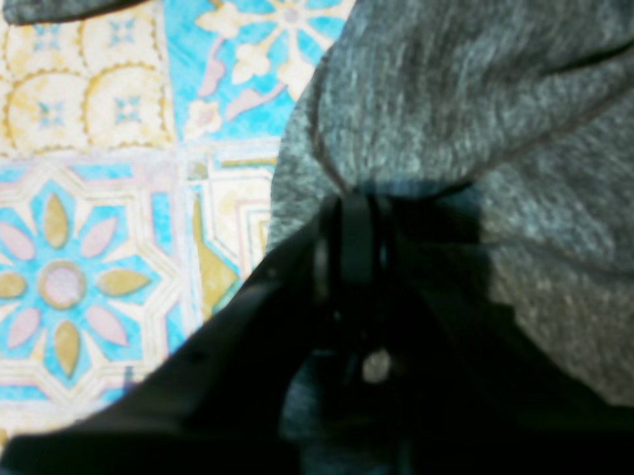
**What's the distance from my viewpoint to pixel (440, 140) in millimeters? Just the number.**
115

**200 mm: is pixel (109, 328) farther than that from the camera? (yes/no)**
No.

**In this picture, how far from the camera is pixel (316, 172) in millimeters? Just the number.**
120

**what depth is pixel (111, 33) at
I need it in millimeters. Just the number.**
144

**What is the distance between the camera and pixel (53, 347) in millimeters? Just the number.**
143

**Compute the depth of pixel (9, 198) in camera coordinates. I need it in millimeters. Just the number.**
148

